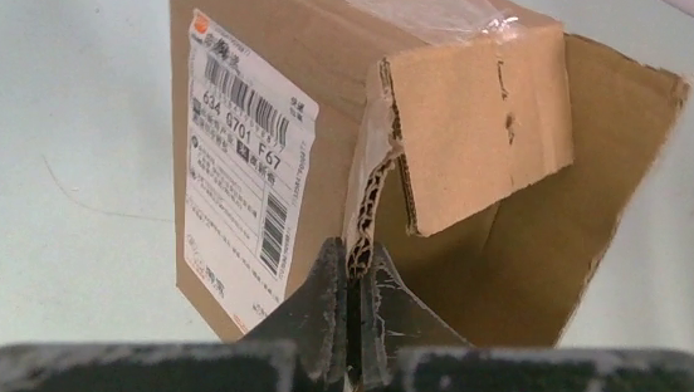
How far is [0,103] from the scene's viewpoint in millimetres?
341

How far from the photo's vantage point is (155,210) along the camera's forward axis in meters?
0.363

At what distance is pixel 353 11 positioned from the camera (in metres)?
0.155

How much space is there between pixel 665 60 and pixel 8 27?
66.1 cm

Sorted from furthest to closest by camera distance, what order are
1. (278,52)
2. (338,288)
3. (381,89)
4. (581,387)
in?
(278,52), (381,89), (338,288), (581,387)

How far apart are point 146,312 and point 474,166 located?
0.870 feet

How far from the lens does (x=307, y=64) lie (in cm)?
14.8

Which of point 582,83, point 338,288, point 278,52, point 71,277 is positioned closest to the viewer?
point 338,288

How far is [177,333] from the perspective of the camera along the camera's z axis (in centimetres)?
35.2

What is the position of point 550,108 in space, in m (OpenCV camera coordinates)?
(0.069, -0.030, 0.180)

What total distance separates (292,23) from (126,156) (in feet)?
0.824

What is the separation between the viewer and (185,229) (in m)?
0.221

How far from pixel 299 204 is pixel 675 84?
122 millimetres

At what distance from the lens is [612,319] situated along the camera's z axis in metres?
0.503

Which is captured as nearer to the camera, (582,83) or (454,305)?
(582,83)

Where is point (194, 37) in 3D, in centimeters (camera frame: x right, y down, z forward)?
(-5.2, -5.5, 18.6)

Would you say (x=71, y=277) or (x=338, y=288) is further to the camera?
(x=71, y=277)

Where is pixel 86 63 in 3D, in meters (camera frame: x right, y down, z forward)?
(-0.175, -0.089, 0.367)

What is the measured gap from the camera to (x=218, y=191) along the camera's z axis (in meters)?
0.196

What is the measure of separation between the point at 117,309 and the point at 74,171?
92 millimetres

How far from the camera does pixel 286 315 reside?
3.69 inches

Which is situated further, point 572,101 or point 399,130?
point 572,101

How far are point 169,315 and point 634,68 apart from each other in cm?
30.0
